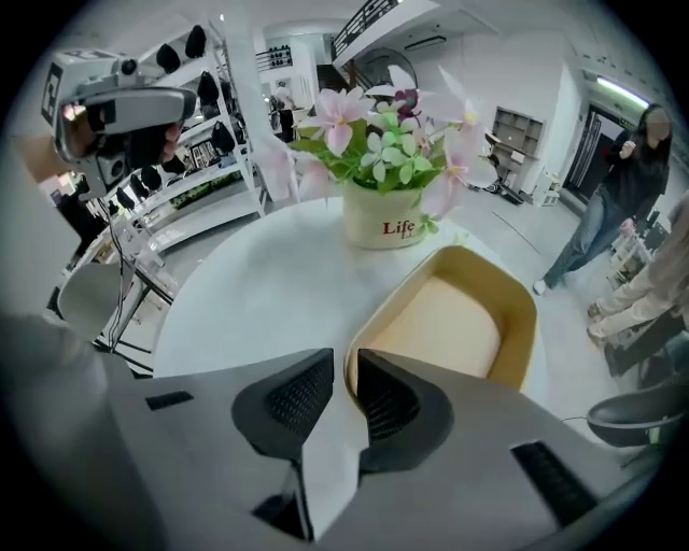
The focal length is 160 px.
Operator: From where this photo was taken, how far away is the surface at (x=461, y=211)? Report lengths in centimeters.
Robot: The surface at (x=461, y=211) sits about 151 centimeters away.
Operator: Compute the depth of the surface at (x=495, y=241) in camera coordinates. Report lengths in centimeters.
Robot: Close to 120 centimeters.
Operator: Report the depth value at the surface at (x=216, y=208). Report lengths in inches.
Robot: It's roughly 63 inches from the lens.
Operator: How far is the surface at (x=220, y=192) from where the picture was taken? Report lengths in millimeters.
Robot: The depth is 1807 millimeters.
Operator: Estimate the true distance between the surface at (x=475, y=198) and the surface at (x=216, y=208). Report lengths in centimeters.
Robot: About 323 centimeters apart.
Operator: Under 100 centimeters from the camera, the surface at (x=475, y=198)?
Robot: no
